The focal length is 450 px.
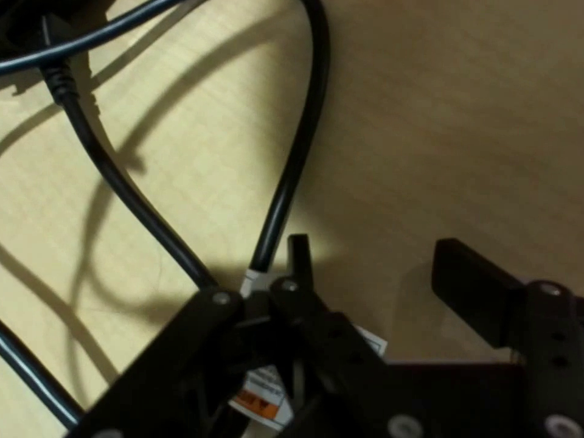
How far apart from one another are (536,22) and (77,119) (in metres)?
0.193

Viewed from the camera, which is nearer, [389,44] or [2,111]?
[389,44]

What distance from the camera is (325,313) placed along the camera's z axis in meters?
0.104

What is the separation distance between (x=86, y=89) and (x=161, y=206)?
0.079 m

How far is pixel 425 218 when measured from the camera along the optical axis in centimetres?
17.1

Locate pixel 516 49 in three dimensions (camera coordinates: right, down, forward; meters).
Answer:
(0.085, -0.064, 0.168)

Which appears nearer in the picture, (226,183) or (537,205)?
(537,205)

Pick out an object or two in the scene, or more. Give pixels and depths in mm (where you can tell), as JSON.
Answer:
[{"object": "light wood table", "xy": [453, 152], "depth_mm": 171}, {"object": "black cable", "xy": [295, 159]}]

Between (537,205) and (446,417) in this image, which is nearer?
(446,417)

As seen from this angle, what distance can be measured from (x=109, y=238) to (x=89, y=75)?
0.087m

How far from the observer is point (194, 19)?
216 mm

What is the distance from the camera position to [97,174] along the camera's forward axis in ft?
0.740

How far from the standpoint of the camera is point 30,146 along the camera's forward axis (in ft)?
0.795

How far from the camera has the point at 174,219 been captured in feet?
0.676

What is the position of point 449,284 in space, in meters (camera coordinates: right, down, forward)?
(0.056, 0.023, 0.158)

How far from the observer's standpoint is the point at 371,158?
18.1 centimetres

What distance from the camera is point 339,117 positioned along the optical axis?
0.615 feet

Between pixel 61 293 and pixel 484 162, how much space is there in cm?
20.5
